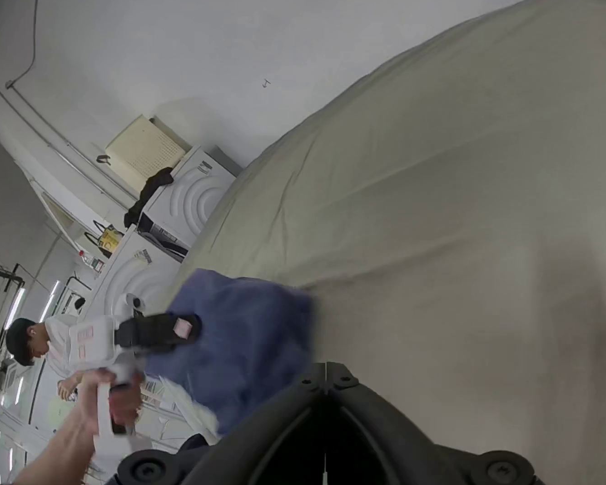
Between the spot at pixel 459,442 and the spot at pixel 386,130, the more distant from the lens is the spot at pixel 386,130.
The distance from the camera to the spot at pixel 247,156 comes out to 1.59 meters.
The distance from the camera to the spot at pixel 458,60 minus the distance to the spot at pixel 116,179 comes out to -1.40 meters.
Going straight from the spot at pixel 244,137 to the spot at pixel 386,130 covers 1.27 meters.
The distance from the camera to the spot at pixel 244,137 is 1.47 meters.
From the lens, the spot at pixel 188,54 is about 1.07 meters away.
